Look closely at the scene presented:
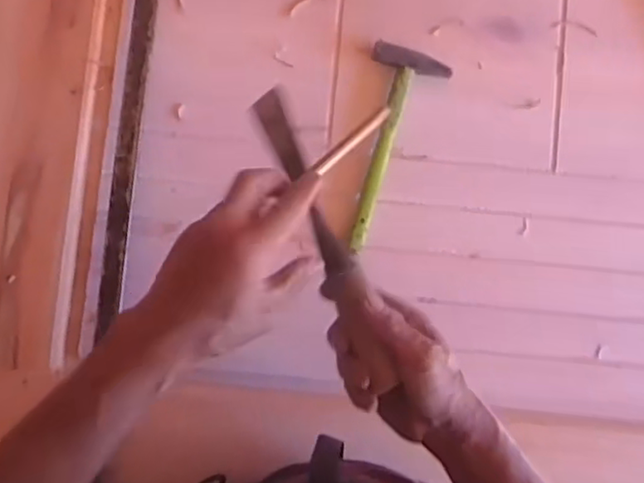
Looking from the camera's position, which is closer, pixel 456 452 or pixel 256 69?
pixel 456 452

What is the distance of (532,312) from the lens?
73.6 centimetres

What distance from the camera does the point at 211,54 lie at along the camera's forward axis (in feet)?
2.48

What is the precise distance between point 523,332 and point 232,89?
1.413 ft

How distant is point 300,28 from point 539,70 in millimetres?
280

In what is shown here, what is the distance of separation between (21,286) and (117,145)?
185 millimetres

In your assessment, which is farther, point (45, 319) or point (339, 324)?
point (45, 319)

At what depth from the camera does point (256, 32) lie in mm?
756

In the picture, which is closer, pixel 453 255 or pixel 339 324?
pixel 339 324

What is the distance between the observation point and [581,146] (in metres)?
0.75

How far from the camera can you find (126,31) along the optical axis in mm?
750

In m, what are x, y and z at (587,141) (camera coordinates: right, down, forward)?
(0.305, -0.115, 0.751)

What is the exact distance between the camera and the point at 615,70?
2.465 ft

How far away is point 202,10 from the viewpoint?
0.75m

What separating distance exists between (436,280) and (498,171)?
14.4 centimetres

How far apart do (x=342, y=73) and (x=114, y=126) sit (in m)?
0.26

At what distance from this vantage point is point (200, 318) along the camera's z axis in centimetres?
43.2

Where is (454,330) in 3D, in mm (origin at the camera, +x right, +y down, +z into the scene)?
(150, 101, 739)

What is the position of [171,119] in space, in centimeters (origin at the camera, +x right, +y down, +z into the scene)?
(-17.1, -13.8, 74.7)

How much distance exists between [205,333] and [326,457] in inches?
8.68

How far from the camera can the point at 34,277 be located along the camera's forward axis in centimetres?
71.5
